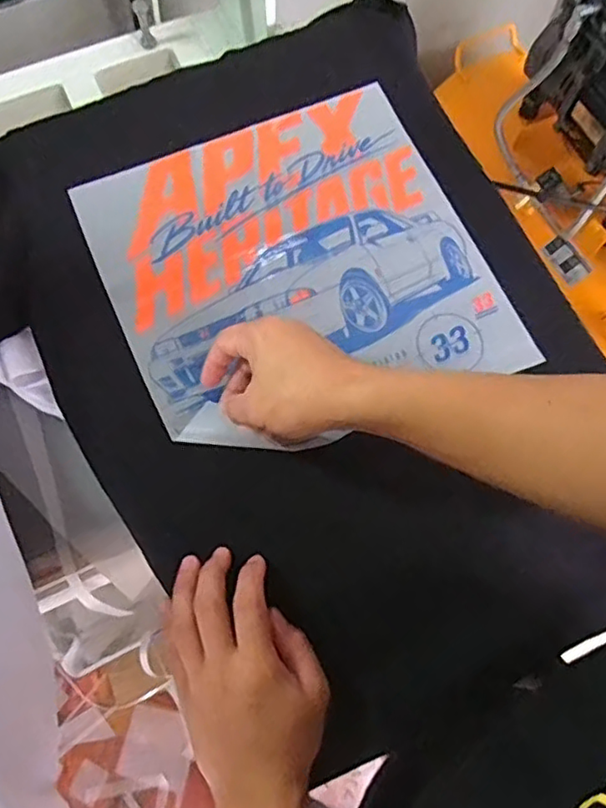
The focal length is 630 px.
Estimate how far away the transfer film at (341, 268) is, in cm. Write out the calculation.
Opposite edges: (127, 344), (463, 223)
Actual size ≈ 30.4 cm
Size in the image = √((463 - 127)² + (344 - 223)²) = 357 px
Depth = focal length · actual size / size in the image = 630 · 30.4 / 357 = 53.6 cm
